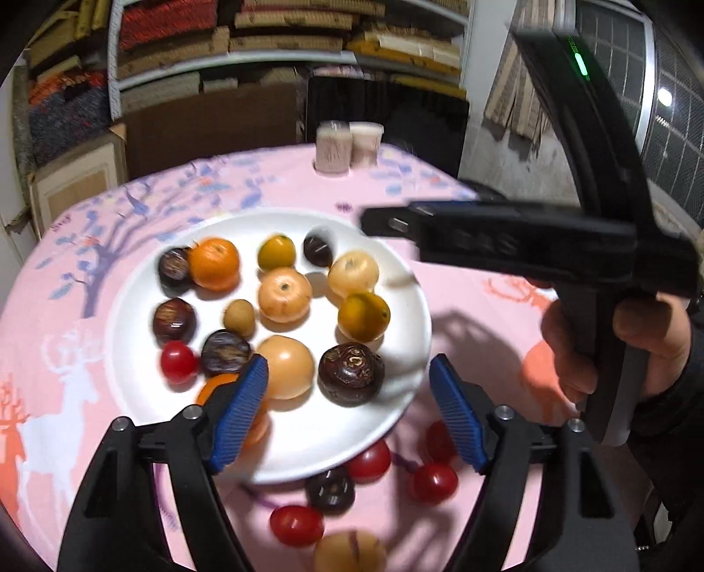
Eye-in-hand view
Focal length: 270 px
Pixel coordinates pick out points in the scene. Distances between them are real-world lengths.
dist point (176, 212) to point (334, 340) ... 12.6 inches.
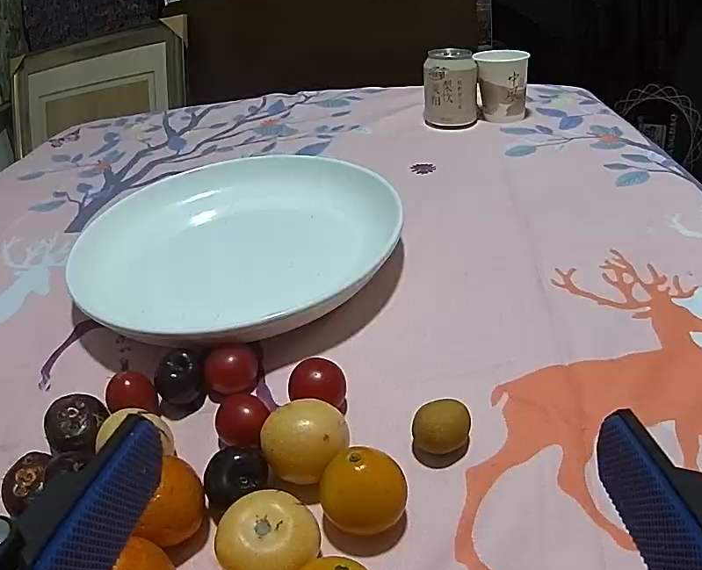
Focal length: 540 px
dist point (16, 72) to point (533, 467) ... 73.6 inches.
